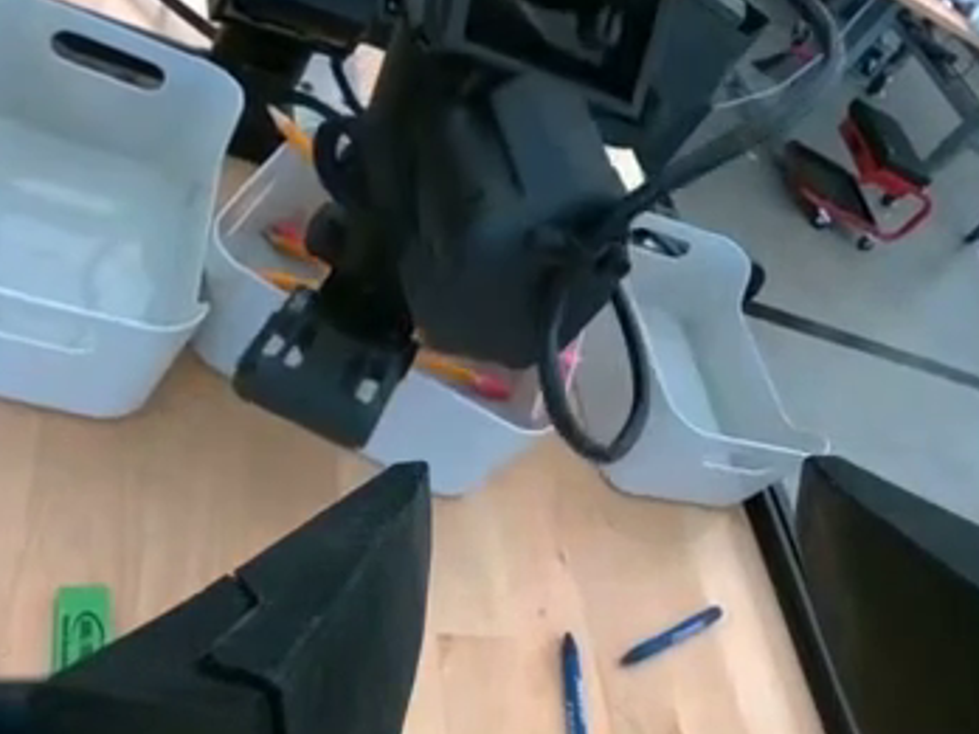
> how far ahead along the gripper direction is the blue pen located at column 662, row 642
32.5 cm
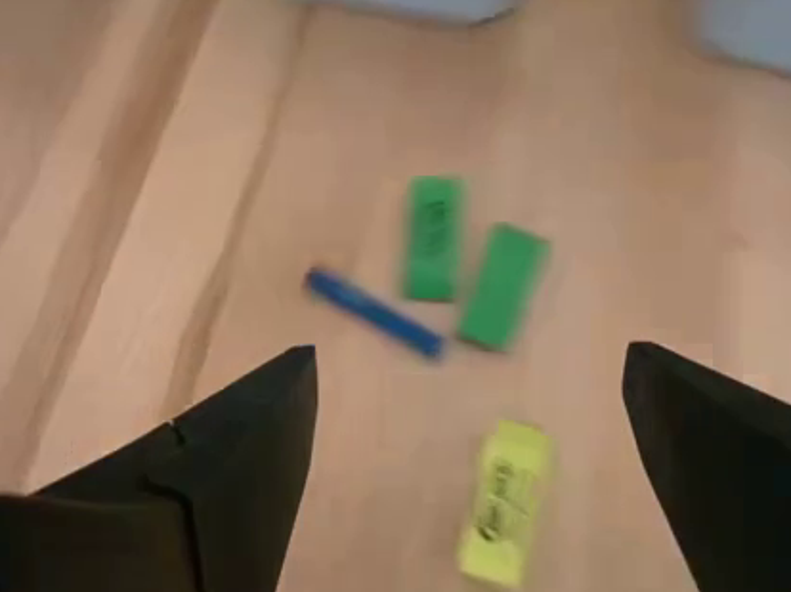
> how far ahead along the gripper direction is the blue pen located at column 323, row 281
11.4 cm
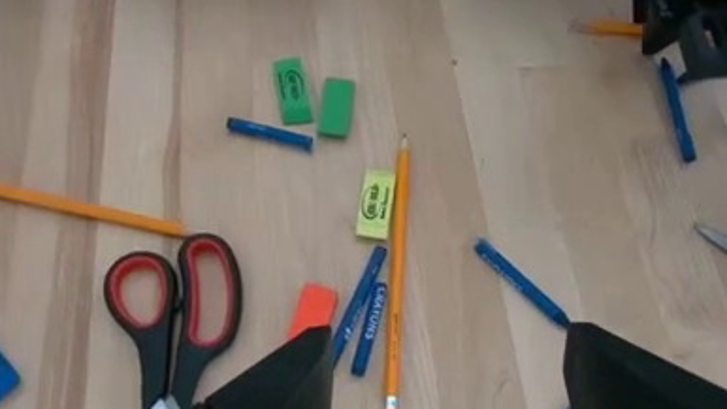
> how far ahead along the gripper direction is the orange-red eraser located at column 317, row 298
21.8 cm
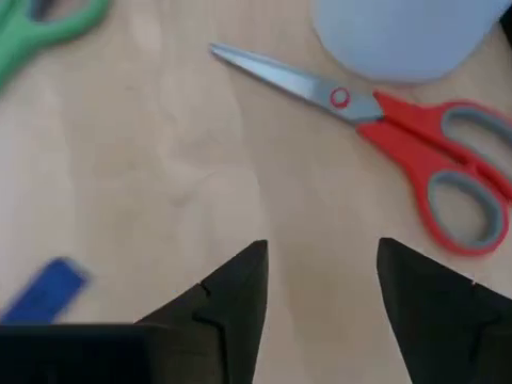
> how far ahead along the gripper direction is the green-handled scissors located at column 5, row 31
11.3 cm
